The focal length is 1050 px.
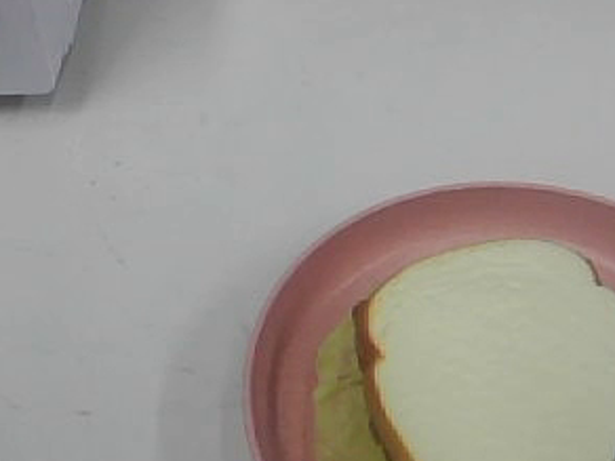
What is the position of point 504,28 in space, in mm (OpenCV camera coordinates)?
(109, -112, 588)

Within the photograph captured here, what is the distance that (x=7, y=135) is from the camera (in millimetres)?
535

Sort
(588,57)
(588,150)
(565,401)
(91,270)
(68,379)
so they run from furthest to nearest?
1. (588,57)
2. (588,150)
3. (91,270)
4. (68,379)
5. (565,401)

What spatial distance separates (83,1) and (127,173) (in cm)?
14.9

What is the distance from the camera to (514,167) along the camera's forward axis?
51.1 cm

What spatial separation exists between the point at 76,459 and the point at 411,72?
27.5cm

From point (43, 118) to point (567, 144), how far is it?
266 millimetres

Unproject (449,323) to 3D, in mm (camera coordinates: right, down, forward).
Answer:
(52, 34, 382)

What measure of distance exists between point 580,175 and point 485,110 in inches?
2.47

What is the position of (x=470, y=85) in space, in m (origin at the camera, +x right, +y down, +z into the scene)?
(0.086, -0.076, 0.555)

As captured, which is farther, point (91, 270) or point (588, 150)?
point (588, 150)

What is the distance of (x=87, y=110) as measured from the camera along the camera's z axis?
21.50 inches

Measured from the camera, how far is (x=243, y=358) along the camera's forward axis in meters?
0.438

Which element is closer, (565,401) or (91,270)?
(565,401)

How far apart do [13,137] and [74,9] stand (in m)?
0.084

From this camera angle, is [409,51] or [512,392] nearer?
[512,392]

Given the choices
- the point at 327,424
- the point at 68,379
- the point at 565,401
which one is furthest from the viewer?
the point at 68,379

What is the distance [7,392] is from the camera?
0.429 m

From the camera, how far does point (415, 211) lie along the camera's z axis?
45.4 centimetres

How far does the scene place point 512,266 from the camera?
1.311 feet

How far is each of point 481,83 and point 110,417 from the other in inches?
10.50

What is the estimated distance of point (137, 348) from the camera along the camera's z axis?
0.442m

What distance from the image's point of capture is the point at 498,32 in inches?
23.03
